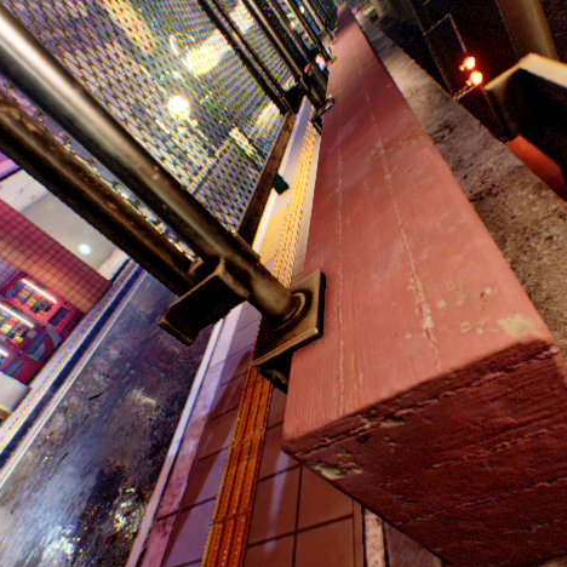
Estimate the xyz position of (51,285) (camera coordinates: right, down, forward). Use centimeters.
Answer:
(-699, 14, 1274)

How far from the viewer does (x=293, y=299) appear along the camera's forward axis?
93 cm

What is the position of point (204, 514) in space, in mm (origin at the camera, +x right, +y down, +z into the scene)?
(-476, 1410, 2300)

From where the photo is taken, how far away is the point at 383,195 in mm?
1149

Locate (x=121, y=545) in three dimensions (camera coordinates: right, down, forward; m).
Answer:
(-1.28, 2.10, 3.07)

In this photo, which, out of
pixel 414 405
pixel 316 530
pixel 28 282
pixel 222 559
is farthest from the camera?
pixel 28 282

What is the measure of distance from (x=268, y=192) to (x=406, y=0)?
21.9m

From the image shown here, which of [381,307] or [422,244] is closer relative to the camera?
[381,307]

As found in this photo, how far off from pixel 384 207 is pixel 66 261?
541 inches

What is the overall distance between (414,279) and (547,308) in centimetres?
96

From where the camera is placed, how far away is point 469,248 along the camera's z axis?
708 millimetres

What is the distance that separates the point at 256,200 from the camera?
1593 millimetres

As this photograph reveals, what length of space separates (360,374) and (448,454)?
0.77 ft

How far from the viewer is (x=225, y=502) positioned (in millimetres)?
2234

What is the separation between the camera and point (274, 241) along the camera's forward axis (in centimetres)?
506

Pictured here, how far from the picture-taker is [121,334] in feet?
28.1

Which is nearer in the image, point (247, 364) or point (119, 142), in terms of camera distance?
point (119, 142)

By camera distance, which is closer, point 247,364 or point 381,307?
point 381,307

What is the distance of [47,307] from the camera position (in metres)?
12.5

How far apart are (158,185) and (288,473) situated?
1.78 meters

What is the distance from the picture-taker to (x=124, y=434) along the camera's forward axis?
183 inches

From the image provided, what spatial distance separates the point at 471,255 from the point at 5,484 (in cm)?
848

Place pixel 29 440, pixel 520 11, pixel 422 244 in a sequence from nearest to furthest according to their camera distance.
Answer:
pixel 422 244 → pixel 520 11 → pixel 29 440
